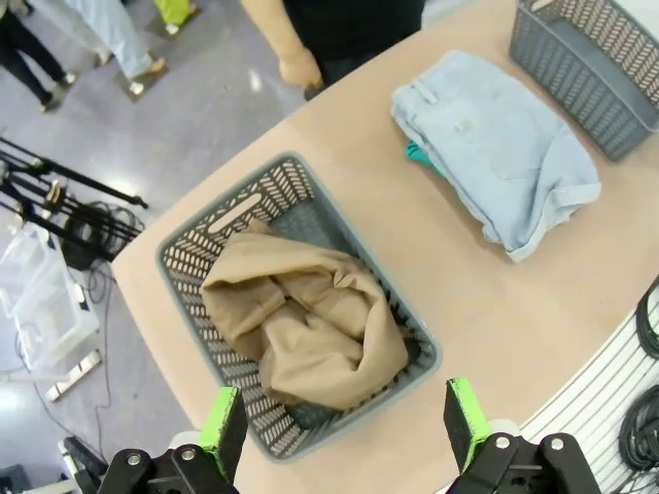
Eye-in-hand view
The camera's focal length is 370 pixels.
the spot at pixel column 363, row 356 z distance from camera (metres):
0.38
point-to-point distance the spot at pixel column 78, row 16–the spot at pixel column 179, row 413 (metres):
2.25
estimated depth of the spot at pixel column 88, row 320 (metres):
1.46
